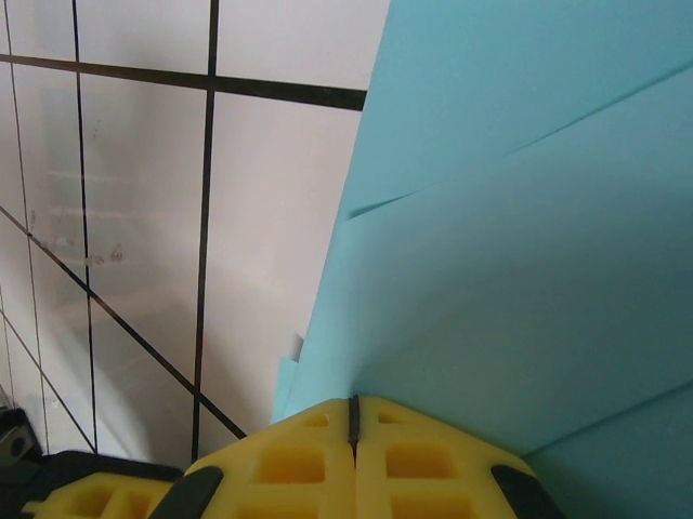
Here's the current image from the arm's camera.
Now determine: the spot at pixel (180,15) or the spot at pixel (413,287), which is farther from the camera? the spot at pixel (180,15)
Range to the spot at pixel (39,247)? approx. 25.3 centimeters
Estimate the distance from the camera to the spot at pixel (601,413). approx. 6.3 centimeters
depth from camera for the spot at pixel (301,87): approx. 9.3 centimeters
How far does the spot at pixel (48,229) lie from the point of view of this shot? approx. 23.6 centimeters
